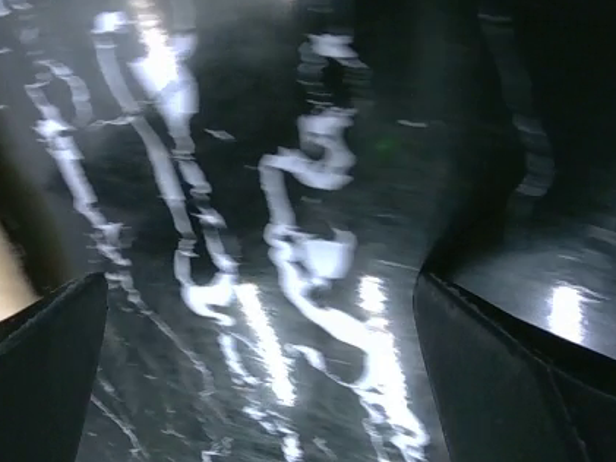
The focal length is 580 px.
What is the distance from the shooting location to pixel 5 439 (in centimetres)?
9.0

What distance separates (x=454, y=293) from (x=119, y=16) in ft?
0.335

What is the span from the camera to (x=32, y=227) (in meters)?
0.198

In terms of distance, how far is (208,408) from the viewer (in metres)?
0.233

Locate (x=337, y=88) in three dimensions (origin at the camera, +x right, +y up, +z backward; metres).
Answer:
(0.006, 0.032, -0.127)

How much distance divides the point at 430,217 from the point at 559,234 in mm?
28

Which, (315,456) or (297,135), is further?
(315,456)

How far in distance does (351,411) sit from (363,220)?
0.083 meters

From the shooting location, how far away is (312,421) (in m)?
0.212

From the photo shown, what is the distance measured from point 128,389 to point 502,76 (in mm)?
204

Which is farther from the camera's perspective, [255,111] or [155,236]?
[155,236]

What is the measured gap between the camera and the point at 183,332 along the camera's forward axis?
0.676 ft

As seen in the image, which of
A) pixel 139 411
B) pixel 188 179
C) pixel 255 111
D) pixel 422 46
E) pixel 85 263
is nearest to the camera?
pixel 422 46

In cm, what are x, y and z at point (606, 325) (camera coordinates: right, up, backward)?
(7.1, -2.3, -14.2)

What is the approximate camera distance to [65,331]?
0.384ft

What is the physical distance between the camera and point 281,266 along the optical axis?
6.61 inches

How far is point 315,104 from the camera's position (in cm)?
13.2

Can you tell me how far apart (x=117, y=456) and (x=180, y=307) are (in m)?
0.147

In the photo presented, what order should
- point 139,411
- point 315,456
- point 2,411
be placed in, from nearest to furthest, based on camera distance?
point 2,411 → point 315,456 → point 139,411

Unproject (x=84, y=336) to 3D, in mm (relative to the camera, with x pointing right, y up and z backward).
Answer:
(-52, -25, -130)

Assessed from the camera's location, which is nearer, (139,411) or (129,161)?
(129,161)

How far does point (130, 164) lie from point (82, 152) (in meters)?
0.017

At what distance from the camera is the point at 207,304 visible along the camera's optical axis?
19.1cm
